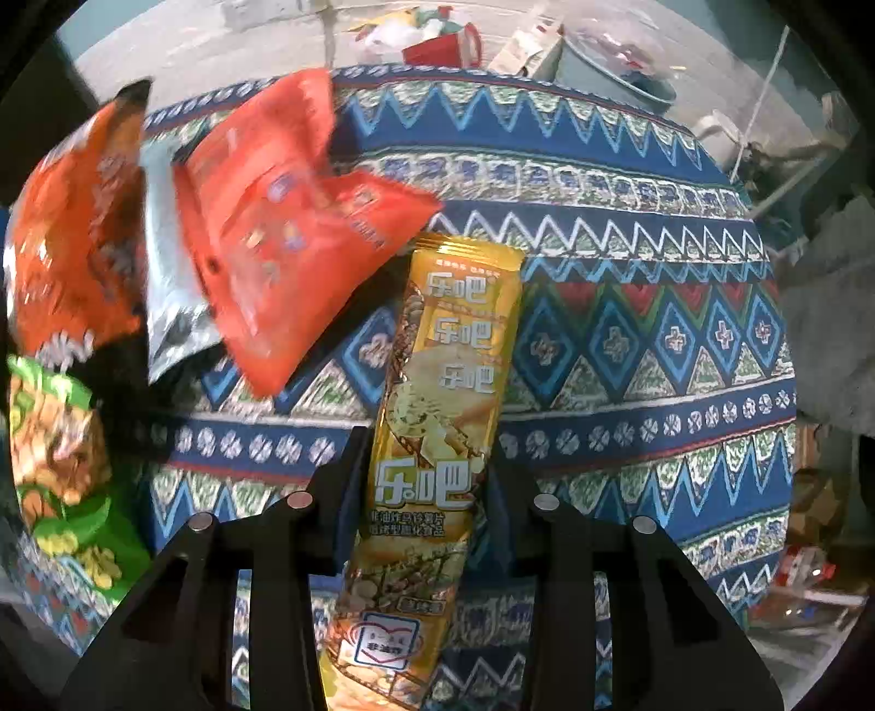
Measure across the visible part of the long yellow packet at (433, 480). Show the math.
Actual size: about 3.0 cm
Edge pixels: (369, 466), (477, 491)
Size in the image = sqrt((477 - 369)^2 + (491 - 466)^2) = 111 px
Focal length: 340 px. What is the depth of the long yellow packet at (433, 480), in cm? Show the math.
Distance from the camera = focal length * actual size / size in the image = 340 * 3.0 / 111 = 9.2 cm
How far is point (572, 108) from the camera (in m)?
0.123
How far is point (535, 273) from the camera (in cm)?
12.4
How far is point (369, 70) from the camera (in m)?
0.120
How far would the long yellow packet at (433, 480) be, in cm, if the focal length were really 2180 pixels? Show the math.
Distance from the camera = focal length * actual size / size in the image = 2180 * 3.0 / 111 = 58.9 cm
